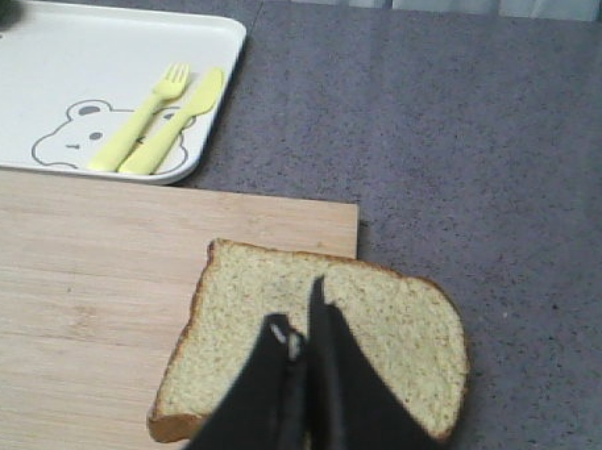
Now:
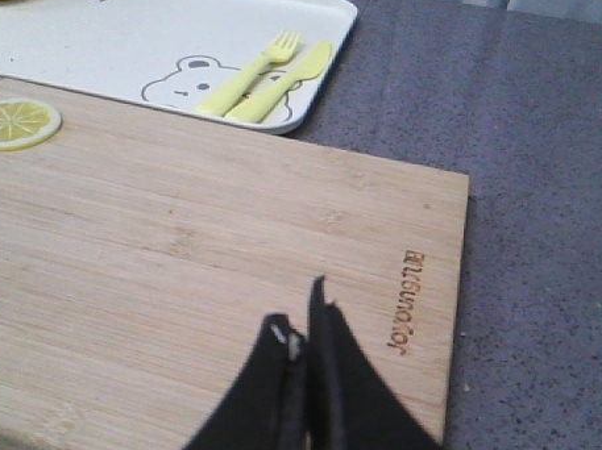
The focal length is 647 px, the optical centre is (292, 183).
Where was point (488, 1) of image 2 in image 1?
[373, 2]
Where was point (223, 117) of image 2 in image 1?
[116, 172]
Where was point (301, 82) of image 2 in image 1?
[194, 117]
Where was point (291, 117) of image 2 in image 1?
[186, 160]
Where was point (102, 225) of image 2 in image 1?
[0, 316]
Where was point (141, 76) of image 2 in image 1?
[30, 133]
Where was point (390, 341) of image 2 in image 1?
hidden
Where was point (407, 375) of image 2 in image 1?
hidden
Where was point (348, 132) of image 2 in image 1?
[244, 167]
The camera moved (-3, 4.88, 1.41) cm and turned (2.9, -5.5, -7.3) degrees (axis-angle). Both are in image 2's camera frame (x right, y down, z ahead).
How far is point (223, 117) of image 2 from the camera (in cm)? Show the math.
Same point in image 1: (116, 172)
Lens distortion: small
Corrected for the turn = (116, 172) rotated by (-2.9, 5.5, 7.3) degrees = (182, 187)
Parallax in y = 187 - 117 = 70 px
Pixels from centre = 187 - 183 = 4 px
Depth = (focal length × move down - pixels from centre × move ahead) / parallax = (647 × 4.88 - 4 × 1.41) / 70 = (3157.36 - 5.64) / 70 = 3151.72 / 70 = 45.0 cm
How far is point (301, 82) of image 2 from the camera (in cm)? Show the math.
Same point in image 1: (194, 117)
Lens distortion: small
Corrected for the turn = (194, 117) rotated by (-2.9, 5.5, 7.3) degrees = (264, 143)
Parallax in y = 143 - 82 = 61 px
Pixels from centre = 143 - 183 = -40 px
Depth = (focal length × move down - pixels from centre × move ahead) / parallax = (647 × 4.88 - (-40) × 1.41) / 61 = (3157.36 - (-56.4)) / 61 = 3213.76 / 61 = 52.7 cm
